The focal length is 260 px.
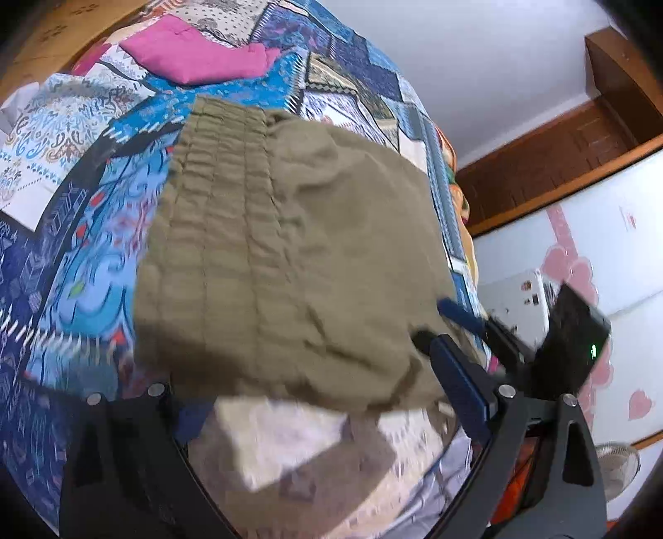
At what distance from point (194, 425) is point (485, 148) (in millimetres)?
2696

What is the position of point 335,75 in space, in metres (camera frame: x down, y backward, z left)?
(-0.305, -0.322, -0.005)

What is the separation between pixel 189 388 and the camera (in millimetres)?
85

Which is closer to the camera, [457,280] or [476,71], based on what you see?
[457,280]

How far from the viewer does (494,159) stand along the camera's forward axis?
1869 mm

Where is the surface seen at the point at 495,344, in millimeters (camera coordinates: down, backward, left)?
(71, -191, -149)

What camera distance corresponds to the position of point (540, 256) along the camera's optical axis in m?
1.041

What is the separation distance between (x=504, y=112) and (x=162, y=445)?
2490mm

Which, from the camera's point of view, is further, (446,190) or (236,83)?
(446,190)

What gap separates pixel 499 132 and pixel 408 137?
207.6cm

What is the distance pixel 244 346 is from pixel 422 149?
0.546 meters

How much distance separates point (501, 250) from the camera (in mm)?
1243

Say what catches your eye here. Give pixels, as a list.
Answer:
- fan (618, 469)
- gathered waistband (220, 216)

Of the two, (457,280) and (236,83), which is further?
(457,280)

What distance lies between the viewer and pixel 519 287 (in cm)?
88.6

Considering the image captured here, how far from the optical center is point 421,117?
55.1 centimetres

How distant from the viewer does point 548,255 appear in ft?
3.293

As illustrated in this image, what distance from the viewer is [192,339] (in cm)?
9.1
